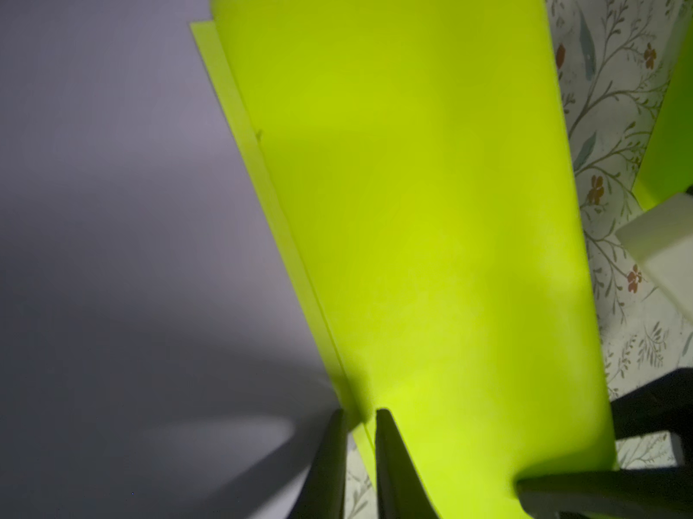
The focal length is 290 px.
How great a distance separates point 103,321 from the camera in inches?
2.71

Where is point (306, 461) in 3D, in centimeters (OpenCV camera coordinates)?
(-1.3, 6.0, 9.4)

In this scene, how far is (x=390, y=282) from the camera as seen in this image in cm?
9.2

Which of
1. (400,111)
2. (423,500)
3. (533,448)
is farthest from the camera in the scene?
(533,448)

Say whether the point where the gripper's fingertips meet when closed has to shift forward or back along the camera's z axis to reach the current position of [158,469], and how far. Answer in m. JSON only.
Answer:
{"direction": "back", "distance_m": 0.019}

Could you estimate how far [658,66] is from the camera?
6.65 inches

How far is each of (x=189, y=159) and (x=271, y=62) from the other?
31 millimetres

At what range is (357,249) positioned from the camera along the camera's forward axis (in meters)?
0.09

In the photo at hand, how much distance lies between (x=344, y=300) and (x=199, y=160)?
0.05m

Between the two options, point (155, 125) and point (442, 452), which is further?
point (442, 452)

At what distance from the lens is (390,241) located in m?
0.09

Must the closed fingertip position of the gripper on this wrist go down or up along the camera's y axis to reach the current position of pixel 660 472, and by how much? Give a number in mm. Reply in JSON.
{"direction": "down", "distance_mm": 24}

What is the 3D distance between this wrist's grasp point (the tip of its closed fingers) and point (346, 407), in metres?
0.006

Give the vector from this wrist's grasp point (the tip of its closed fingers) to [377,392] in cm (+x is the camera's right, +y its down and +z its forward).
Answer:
(0.6, -0.8, 0.2)

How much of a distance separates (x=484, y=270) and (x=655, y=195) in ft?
0.55

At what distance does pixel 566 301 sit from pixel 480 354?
0.130 feet

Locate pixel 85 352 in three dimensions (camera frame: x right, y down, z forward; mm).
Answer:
(-58, 20, 68)

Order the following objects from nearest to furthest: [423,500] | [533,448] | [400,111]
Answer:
[423,500] → [400,111] → [533,448]

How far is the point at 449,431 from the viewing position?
0.10 m

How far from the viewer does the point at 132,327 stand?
0.07 meters

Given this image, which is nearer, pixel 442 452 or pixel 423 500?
pixel 423 500

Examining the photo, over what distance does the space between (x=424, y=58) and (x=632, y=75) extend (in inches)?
6.38

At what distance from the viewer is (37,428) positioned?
6.6 centimetres

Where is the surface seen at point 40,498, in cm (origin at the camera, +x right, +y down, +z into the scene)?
(-6.7, 4.9, 6.7)

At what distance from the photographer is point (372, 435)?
0.328 ft

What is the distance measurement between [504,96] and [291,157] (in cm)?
7.3

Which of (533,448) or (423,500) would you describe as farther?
(533,448)
